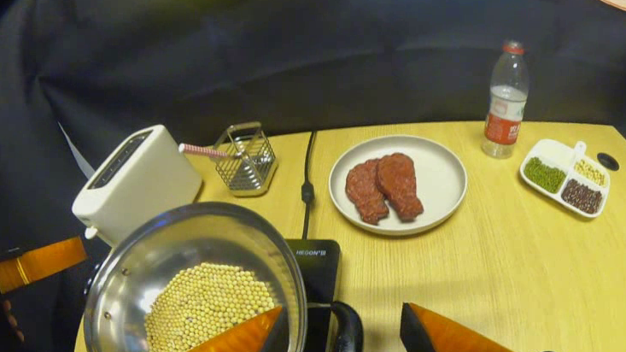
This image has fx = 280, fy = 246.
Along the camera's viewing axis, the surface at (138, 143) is 15.8 inches out.
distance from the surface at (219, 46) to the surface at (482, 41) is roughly 19.2 inches
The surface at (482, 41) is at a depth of 14.8 inches.
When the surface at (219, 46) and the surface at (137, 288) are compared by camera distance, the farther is the surface at (219, 46).
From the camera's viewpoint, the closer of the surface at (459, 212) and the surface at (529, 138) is the surface at (459, 212).
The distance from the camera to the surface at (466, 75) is 17.2 inches.
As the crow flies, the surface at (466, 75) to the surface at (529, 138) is 7.4 inches.
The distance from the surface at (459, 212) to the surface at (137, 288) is 17.0 inches.
